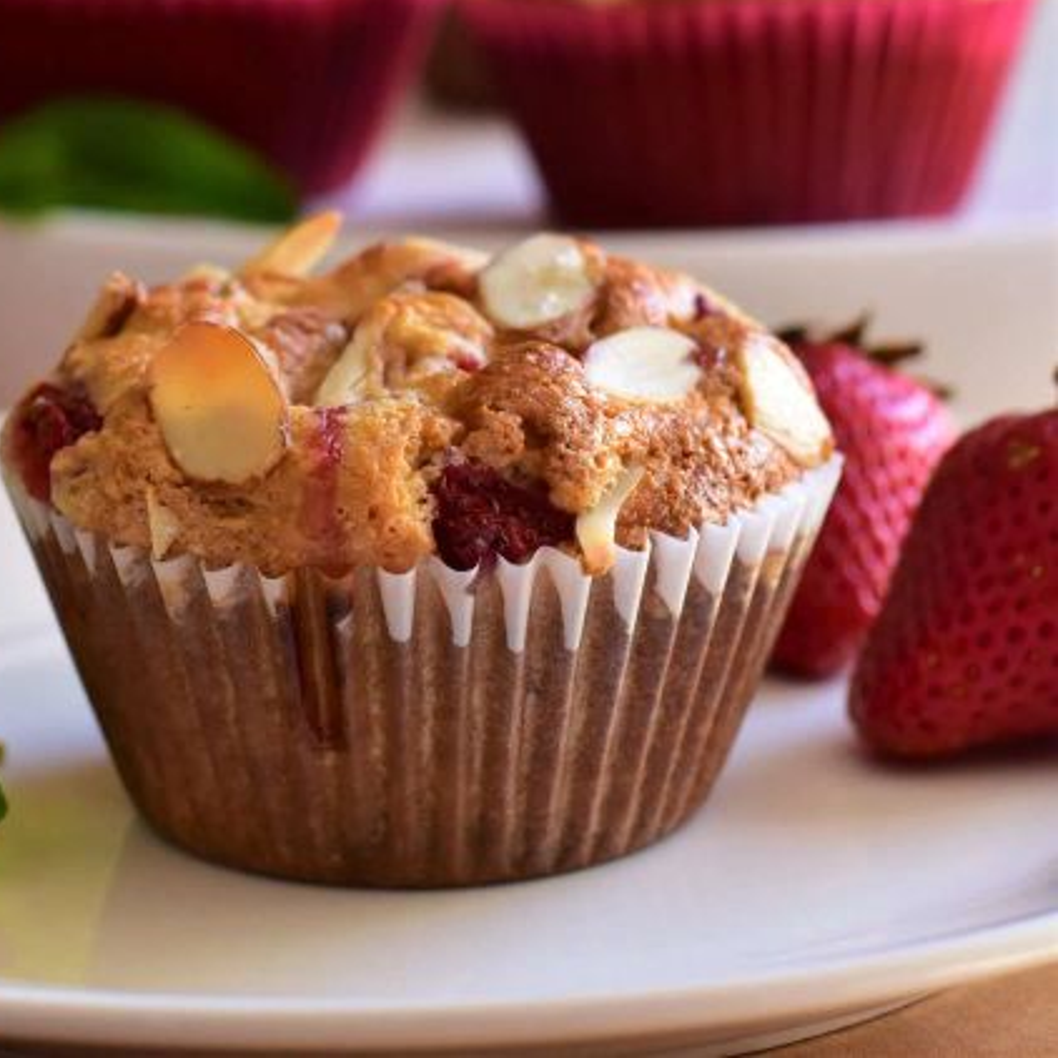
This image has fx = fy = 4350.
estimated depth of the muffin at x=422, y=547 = 35.0 cm
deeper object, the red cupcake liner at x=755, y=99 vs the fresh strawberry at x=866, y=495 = the red cupcake liner
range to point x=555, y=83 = 57.8 cm
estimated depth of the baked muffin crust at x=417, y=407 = 35.6 cm
